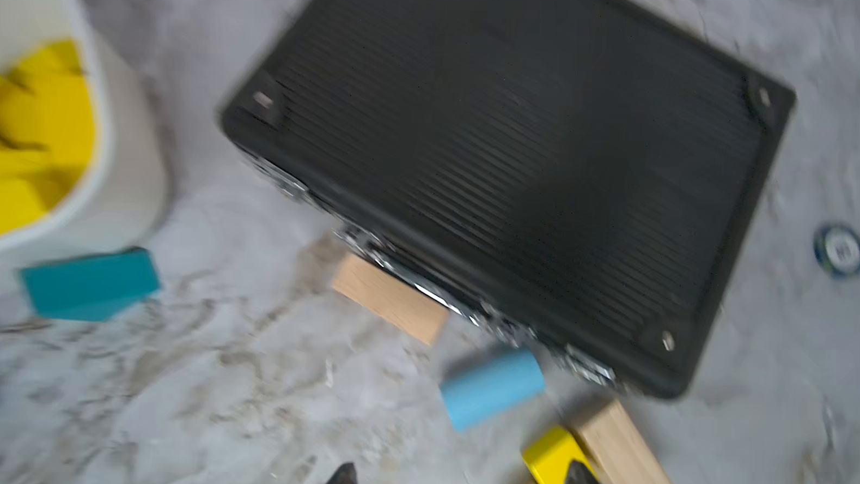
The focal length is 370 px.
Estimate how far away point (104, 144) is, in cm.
19.0
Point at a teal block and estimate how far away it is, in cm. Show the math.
Location: (86, 288)
Edges: (85, 257), (97, 321)
Span in pixels = √((97 − 85)² + (321 − 257)²) = 65 px
Real span ≈ 3.8 cm
Depth = focal length × real span ÷ span in pixels = 370 × 3.8 ÷ 65 = 21.6 cm
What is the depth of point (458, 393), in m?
0.214
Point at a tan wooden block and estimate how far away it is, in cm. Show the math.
Location: (363, 281)
Edges: (339, 268), (441, 328)
Span in pixels = √((441 − 339)² + (328 − 268)²) = 118 px
Real span ≈ 7.5 cm
Depth = focal length × real span ÷ span in pixels = 370 × 7.5 ÷ 118 = 23.5 cm
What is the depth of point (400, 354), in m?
0.242
